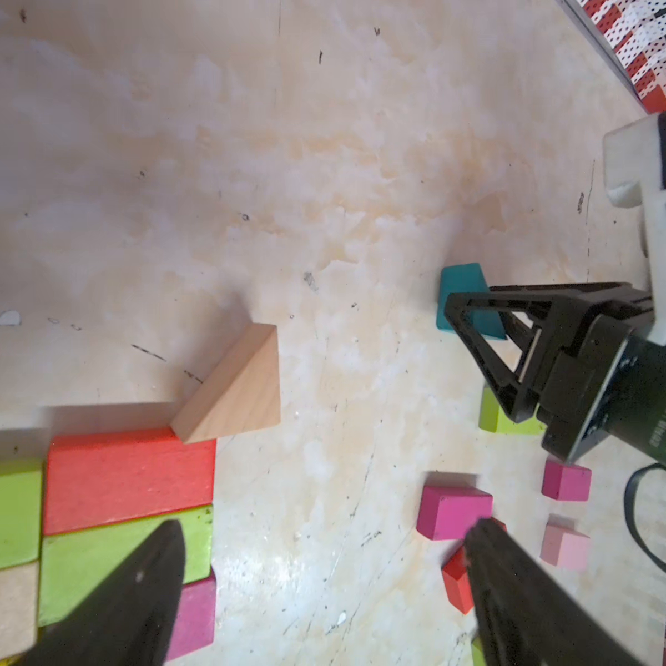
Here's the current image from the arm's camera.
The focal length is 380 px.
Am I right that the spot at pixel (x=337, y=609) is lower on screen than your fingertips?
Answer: Yes.
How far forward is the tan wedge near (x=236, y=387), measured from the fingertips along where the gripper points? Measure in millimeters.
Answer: 63 mm ahead.
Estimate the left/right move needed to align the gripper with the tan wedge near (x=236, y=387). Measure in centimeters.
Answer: Maybe 3.6 cm to the left.
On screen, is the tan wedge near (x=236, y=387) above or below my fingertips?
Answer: In the frame, the tan wedge near (x=236, y=387) is above the fingertips.
